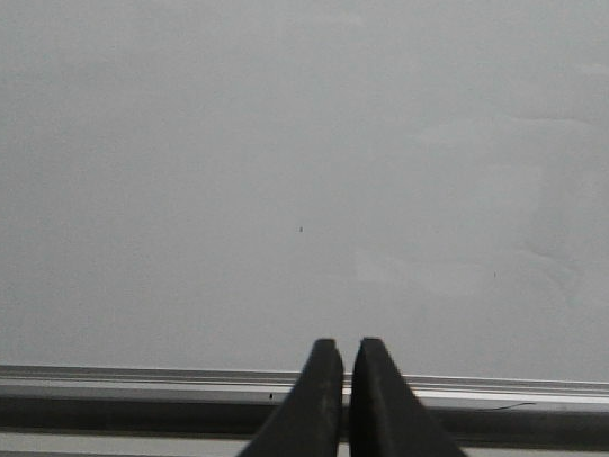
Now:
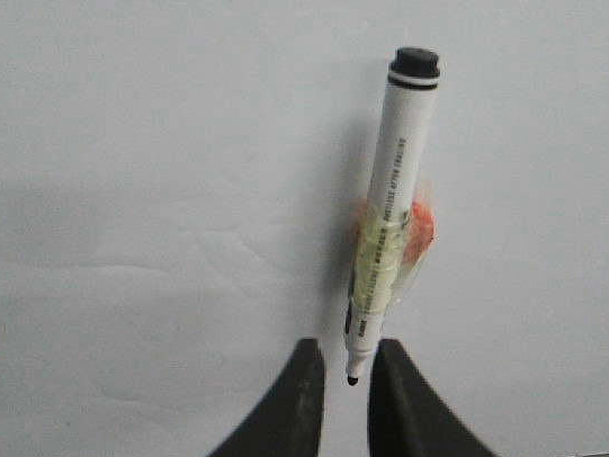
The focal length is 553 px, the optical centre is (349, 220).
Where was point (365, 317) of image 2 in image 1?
out of view
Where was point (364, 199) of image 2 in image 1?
out of view
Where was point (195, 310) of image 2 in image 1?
out of view
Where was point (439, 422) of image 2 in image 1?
on the gripper
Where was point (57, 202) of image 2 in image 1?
[541, 58]
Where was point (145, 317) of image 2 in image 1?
[575, 167]
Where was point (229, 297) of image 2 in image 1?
out of view
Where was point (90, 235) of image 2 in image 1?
[555, 88]
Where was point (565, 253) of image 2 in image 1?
out of view
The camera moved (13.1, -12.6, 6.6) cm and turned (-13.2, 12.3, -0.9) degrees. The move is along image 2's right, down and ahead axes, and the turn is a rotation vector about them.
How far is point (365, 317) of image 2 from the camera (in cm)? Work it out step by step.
In image 1: out of view, so can't triangulate
Depth ≈ 21.1 cm
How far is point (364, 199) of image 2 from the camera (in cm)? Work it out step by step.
In image 1: out of view, so can't triangulate
Depth ≈ 20.6 cm
